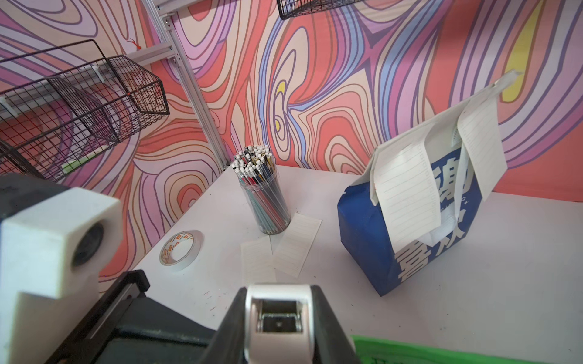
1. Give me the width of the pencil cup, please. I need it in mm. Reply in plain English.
I'd estimate 72 millimetres.
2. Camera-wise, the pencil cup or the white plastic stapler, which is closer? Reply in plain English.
The white plastic stapler, it seems.
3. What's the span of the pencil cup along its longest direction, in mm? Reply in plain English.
That's around 202 millimetres.
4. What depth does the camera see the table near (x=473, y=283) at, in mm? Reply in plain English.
327 millimetres, roughly.
